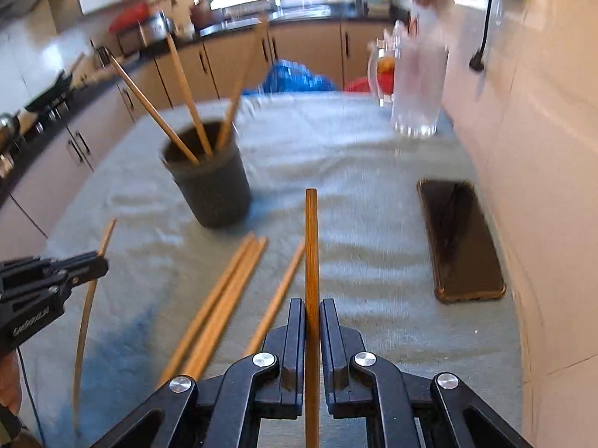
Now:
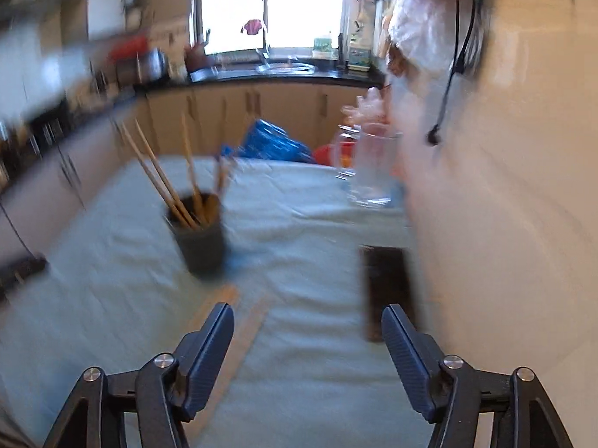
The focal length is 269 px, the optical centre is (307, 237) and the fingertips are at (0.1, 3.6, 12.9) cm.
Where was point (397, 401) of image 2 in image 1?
[476, 383]
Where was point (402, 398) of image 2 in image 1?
[483, 379]
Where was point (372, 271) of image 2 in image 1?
[429, 209]
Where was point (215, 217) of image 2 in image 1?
[224, 147]
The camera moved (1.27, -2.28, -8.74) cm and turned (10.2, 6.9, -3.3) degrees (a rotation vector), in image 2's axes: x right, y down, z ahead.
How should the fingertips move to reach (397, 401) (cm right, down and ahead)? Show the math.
In image 1: (476, 383)
Lens distortion: large, but it has little effect on this depth
With the camera's turn undone = (476, 383) rotated by (-10.2, -6.9, 3.3) degrees = (441, 449)
Parallax in y = 449 - 401 = 48 px
Pixels from centre = 449 - 237 = 212 px
Depth = (focal length * move down - pixels from centre * move ahead) / parallax = (269 * (-2.28) - 212 * (-8.74)) / 48 = (-613.32 - (-1852.88)) / 48 = 1239.56 / 48 = 25.8 cm
Right of the camera ≈ 10.6 cm
Down from the camera ≈ 19.1 cm
Offset = (right, down, depth) - fingertips = (10.6, 19.1, 25.8) - (0.1, 3.6, 12.9) = (10.5, 15.5, 12.9) cm
Between the fingers? no
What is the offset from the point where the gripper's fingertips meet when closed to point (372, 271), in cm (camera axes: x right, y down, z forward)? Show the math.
In image 1: (429, 209)
Lens distortion: too large to triangulate
Estimated depth ≈ 38.2 cm
Right of the camera ≈ 9.5 cm
Down from the camera ≈ 5.1 cm
Offset = (right, down, depth) - fingertips = (9.5, 5.1, 38.2) - (0.1, 3.6, 12.9) = (9.4, 1.5, 25.3) cm
Between the fingers? no
